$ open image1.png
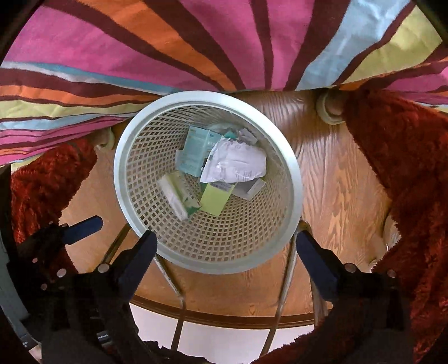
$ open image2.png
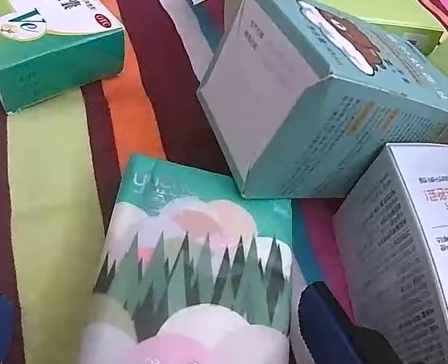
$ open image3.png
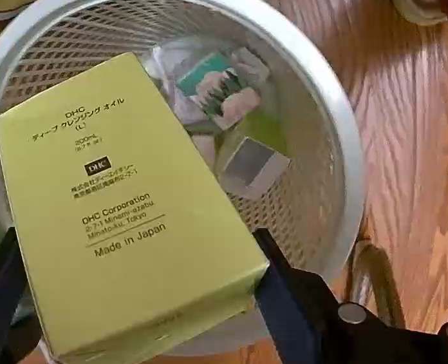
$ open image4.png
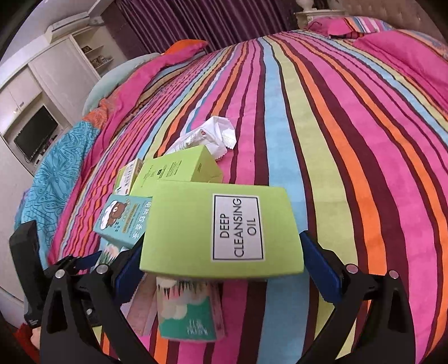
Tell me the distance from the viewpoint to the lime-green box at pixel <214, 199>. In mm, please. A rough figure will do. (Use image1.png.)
323
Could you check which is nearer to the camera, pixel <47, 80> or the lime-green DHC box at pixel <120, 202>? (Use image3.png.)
lime-green DHC box at pixel <120, 202>
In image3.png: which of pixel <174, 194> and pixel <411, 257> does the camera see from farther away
pixel <411, 257>
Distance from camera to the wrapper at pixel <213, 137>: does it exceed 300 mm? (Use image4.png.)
nope
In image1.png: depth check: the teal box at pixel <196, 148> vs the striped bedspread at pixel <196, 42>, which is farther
teal box
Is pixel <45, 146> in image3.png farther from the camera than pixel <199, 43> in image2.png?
nope
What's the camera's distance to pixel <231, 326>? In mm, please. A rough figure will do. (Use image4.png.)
96
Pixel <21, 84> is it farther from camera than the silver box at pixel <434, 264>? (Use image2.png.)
yep
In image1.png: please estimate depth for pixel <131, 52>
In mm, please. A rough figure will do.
61
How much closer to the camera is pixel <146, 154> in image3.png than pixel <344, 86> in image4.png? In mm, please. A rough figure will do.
100
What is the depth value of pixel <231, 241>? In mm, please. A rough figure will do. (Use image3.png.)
90
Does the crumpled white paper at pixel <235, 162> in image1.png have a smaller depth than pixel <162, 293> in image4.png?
nope
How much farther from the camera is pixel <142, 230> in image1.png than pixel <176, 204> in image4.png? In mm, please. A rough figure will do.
148
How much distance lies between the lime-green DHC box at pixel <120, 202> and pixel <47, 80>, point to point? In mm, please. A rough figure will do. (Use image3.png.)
205
